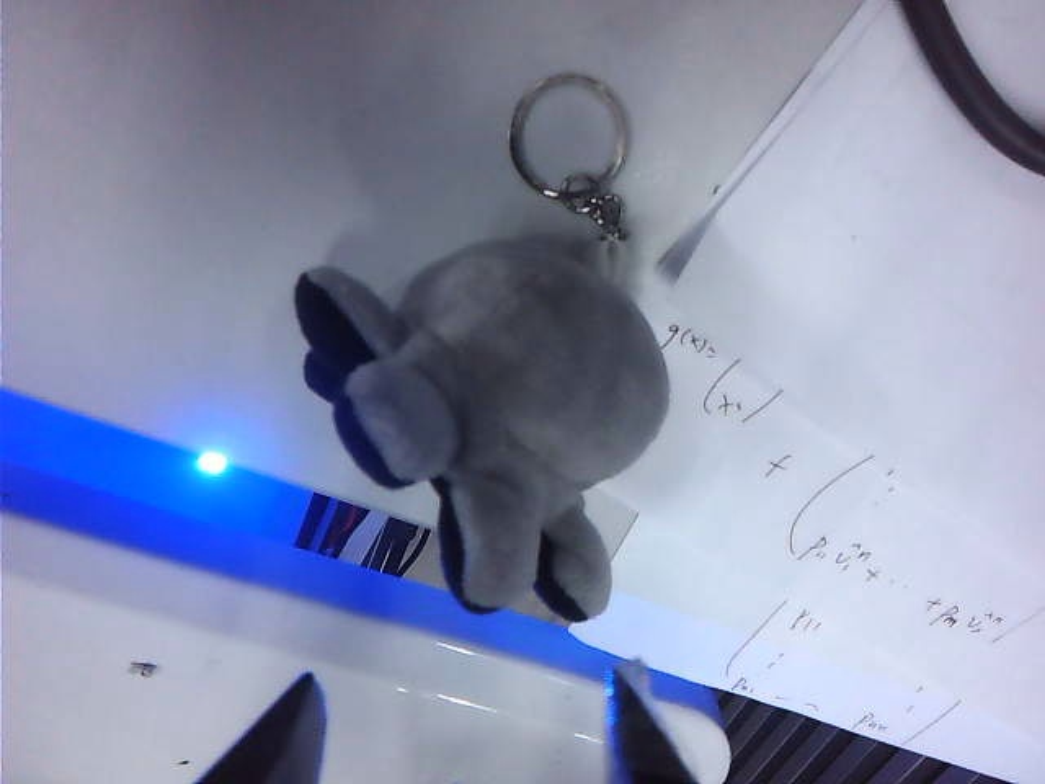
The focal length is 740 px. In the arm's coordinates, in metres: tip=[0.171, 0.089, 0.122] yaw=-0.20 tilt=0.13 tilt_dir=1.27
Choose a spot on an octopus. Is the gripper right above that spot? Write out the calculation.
Octopus: pixel (515, 394)
Spot straight below the gripper: (475, 571)
Gap right in the picture: about 0.005 m
Gap up in the picture: about 0.020 m
Picture right, in the arm's axes = (cos(yaw), sin(yaw)) = (cos(-0.20), sin(-0.20)) = (0.980, -0.199)
Picture up, in the arm's axes = (-sin(yaw), cos(yaw)) = (0.199, 0.980)
Move = gap right * picture right + gap up * picture up = 0.005 * (0.980, -0.199) + 0.020 * (0.199, 0.980) = (0.009, 0.019) m
Target = tip + move = (0.171, 0.089) + (0.009, 0.019) = (0.180, 0.108) m
Length of the move = sqrt(0.009^2 + 0.019^2) = 0.021 m
Lined up (within 0.02 m)? 0.021 >= 0.02, so no
